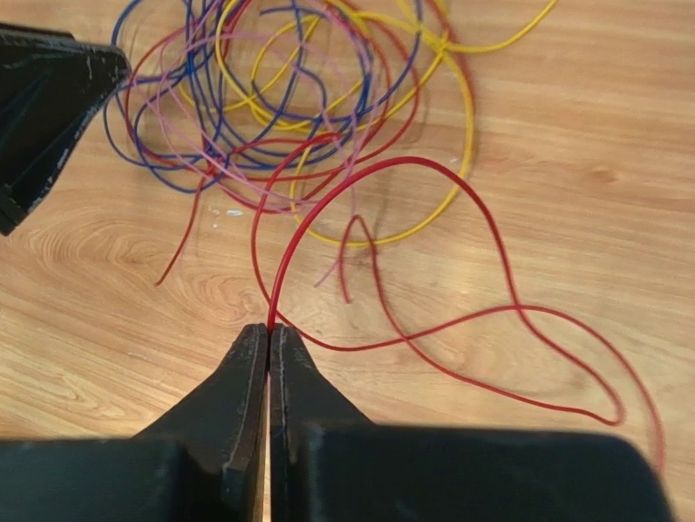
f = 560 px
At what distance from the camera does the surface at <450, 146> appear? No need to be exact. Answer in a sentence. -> The surface at <450, 146> has a depth from the camera of 28 cm.
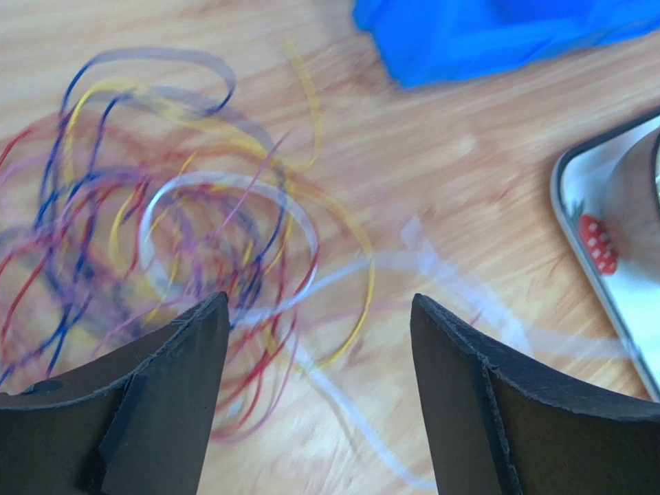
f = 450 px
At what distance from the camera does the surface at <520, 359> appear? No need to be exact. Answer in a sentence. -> The surface at <520, 359> has a depth from the camera of 9 cm.
